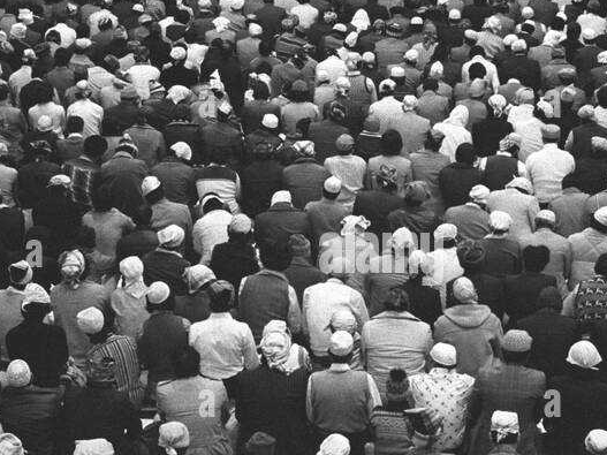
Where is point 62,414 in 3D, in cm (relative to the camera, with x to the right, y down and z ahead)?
(-122, 95, 944)

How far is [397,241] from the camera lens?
12.0 m

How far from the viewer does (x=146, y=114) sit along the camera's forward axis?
1500 centimetres

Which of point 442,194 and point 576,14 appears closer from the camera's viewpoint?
point 442,194

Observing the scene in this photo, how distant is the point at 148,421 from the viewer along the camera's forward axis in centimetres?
1066

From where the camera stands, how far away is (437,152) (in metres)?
14.1

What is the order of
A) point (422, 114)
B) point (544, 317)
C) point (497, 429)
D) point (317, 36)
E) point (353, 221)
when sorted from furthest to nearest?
point (317, 36) > point (422, 114) > point (353, 221) > point (544, 317) > point (497, 429)

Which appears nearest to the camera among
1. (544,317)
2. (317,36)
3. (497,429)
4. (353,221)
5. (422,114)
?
(497,429)

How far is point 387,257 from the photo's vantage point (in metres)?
12.0

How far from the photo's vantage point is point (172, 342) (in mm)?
10389

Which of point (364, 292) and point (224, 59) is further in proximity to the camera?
point (224, 59)

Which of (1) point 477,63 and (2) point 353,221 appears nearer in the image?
(2) point 353,221

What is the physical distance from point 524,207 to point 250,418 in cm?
368

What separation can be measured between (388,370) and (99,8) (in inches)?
423

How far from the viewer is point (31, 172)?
13388 millimetres

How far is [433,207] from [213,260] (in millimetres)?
2042

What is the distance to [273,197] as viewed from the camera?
13.1m

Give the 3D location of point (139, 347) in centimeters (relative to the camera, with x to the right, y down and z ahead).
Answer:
(-92, 68, 1054)

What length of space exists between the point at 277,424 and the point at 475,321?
1.36 meters

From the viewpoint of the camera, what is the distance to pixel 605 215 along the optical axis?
1160cm

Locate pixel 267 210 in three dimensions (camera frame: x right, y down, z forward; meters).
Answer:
(-0.25, -0.12, 13.06)

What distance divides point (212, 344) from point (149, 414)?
654mm

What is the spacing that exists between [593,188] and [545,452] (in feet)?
13.2
